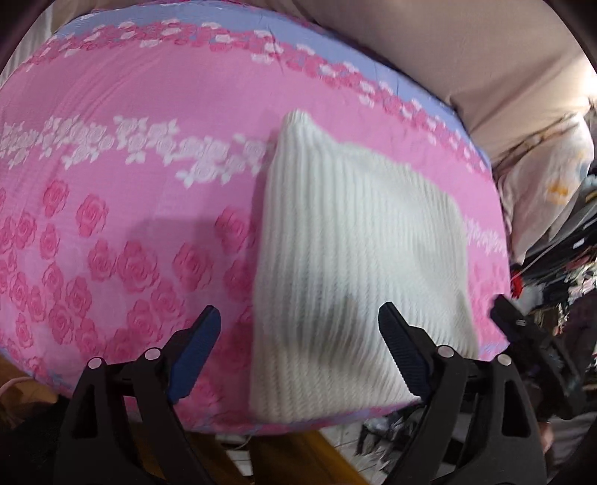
What's the camera's distance to the surface at (333,129), in inches? Tell me briefly.

9.5 inches or so.

Quick one: depth of the pink rose-print quilt at pixel (149,209), in inches? Tell me briefly.

Somewhere near 5.7 inches.

Which is nearer to us in this shot, the surface at (206,175) or the surface at (362,322)? Tell me briefly.

The surface at (362,322), it seems.

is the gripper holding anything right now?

it doesn't seem to be holding anything, the jaws are open near the edge of the pink surface.

Give the depth of the surface at (141,189) relative to the camera. Use inches. Tell me briefly.

Somewhere near 5.7 inches.

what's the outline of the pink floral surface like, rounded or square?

rounded, roughly oval

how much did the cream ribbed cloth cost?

i can't tell what it cost from a photo.

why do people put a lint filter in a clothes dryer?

it catches loose fibers so they don't clog the vent and become a fire risk.

